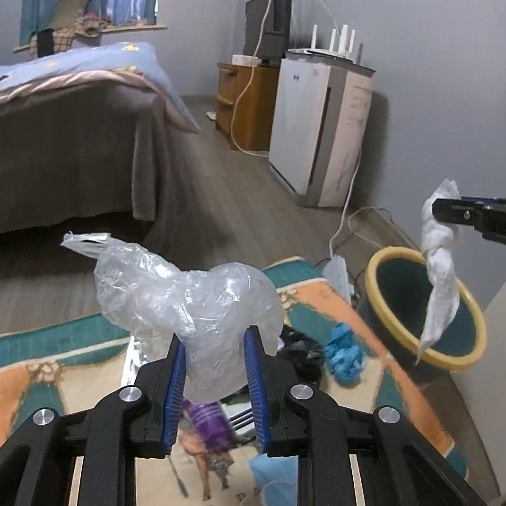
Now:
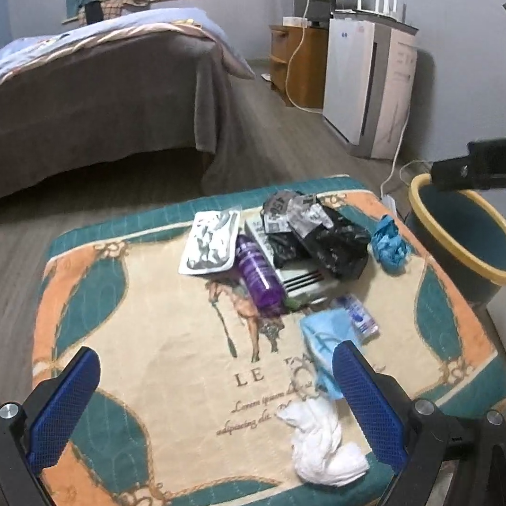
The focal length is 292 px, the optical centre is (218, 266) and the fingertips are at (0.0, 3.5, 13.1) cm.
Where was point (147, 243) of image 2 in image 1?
[82, 366]
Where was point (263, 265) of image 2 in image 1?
[208, 404]
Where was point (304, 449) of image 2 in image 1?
out of view
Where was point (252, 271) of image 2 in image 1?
[198, 411]
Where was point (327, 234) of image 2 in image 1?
[276, 358]
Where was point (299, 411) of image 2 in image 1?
out of view
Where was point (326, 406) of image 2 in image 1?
out of view
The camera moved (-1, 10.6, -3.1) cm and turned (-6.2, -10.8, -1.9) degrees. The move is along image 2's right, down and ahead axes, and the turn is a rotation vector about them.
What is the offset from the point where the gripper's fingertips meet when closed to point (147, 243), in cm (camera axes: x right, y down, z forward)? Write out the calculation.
Match in image 1: (82, 366)
Lens distortion: too large to triangulate
Estimated depth: about 36.4 cm
Right of the camera: about -9.0 cm
Down from the camera: about -2.9 cm
Offset = (right, down, depth) - fingertips = (-9.0, -2.9, 36.4) - (0.0, 3.5, 13.1) = (-9.0, -6.4, 23.3) cm
Would the fingertips close on that exact spot? no
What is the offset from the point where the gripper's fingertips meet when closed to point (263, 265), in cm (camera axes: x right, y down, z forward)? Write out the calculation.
Match in image 1: (208, 404)
Lens distortion: too large to triangulate
Estimated depth: about 30.6 cm
Right of the camera = (x - centre x) * depth / focal length = (263 - 218) * 30.6 / 292 = 4.7 cm
Down from the camera = (y - centre y) * depth / focal length = (265 - 266) * 30.6 / 292 = -0.1 cm
Offset = (right, down, depth) - fingertips = (4.7, -0.1, 30.6) - (0.0, 3.5, 13.1) = (4.7, -3.6, 17.5) cm
Would the fingertips close on that exact spot? no
